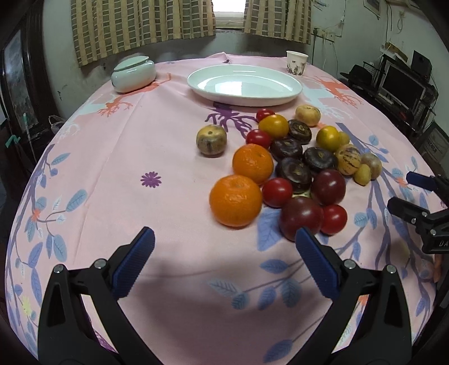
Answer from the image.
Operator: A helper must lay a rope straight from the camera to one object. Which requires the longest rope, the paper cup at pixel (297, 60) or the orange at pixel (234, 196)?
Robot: The paper cup.
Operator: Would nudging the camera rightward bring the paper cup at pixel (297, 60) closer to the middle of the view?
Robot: Yes.
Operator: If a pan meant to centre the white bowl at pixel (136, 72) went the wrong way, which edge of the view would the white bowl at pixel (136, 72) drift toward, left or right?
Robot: Left.
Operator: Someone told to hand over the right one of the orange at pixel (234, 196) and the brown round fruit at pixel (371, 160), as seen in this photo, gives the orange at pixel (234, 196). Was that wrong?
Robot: Yes.
